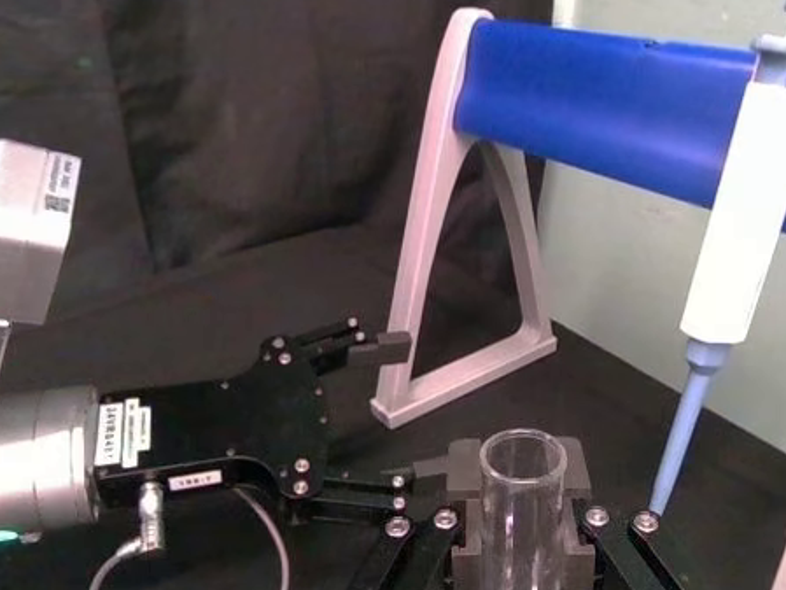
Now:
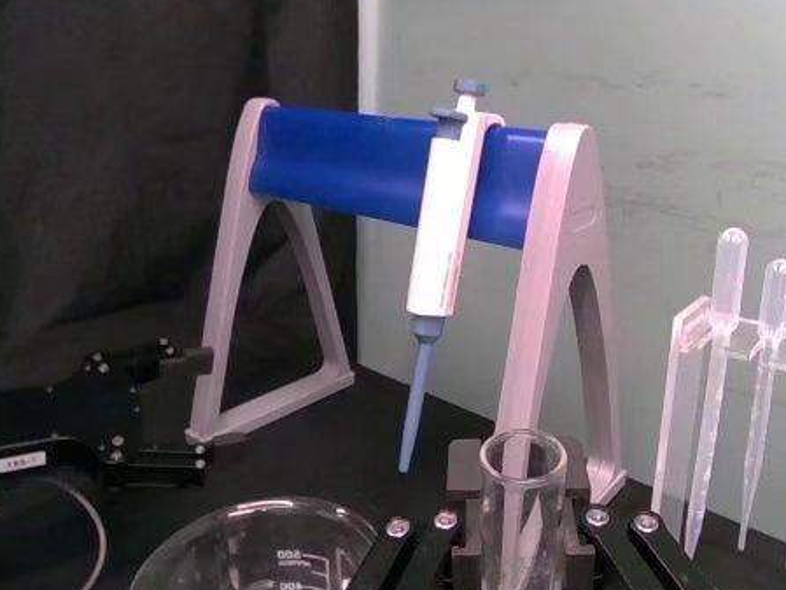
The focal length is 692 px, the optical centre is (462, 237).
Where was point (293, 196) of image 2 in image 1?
[509, 141]
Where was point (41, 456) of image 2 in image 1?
[216, 474]
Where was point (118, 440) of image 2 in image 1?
[301, 465]
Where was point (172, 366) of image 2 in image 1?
[362, 355]
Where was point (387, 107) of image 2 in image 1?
[592, 8]
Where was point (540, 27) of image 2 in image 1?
out of view
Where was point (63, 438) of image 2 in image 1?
[241, 457]
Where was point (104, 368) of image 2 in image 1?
[285, 359]
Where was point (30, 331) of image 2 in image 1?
[218, 255]
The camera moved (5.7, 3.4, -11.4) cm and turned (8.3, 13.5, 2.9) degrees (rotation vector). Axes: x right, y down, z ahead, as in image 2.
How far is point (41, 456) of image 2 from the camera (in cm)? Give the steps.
Match in image 1: (216, 474)
Lens distortion: small
Without the rotation = (216, 474) rotated by (-8.3, -13.5, -2.9) degrees = (3, 653)
Shift in y = 653 − 456 = 197 px
Pixels from centre = 653 − 237 = 416 px
Depth = (focal length × move down − pixels from centre × move ahead) ÷ shift = (692 × 3.4 − 416 × (-11.4)) ÷ 197 = (2352.8 − (-4742.4)) ÷ 197 = 7095.2 ÷ 197 = 36.0 cm
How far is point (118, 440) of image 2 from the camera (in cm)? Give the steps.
Match in image 1: (301, 465)
Lens distortion: small
Without the rotation = (301, 465) rotated by (-8.3, -13.5, -2.9) degrees = (115, 624)
Shift in y = 624 − 440 = 184 px
Pixels from centre = 624 − 237 = 387 px
Depth = (focal length × move down − pixels from centre × move ahead) ÷ shift = (692 × 3.4 − 387 × (-11.4)) ÷ 184 = (2352.8 − (-4411.8)) ÷ 184 = 6764.6 ÷ 184 = 36.8 cm
